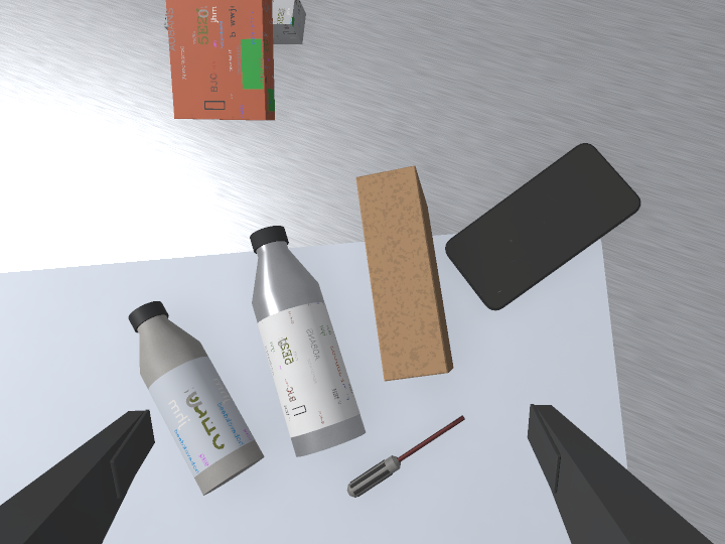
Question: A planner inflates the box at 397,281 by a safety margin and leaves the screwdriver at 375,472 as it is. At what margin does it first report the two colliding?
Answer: About 37 millimeters

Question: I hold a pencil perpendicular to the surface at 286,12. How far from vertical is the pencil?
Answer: About 0 deg

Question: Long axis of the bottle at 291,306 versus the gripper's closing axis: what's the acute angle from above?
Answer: About 72 deg

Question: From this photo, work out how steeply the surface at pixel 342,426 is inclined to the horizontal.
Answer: About 42 deg

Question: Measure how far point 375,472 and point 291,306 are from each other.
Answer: About 147 millimeters

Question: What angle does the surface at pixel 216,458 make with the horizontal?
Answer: About 15 deg

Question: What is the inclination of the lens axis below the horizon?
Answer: About 76 deg

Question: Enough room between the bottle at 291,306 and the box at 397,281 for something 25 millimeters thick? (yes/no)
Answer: Yes

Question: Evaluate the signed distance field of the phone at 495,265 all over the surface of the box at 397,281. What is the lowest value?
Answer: About 9 millimeters

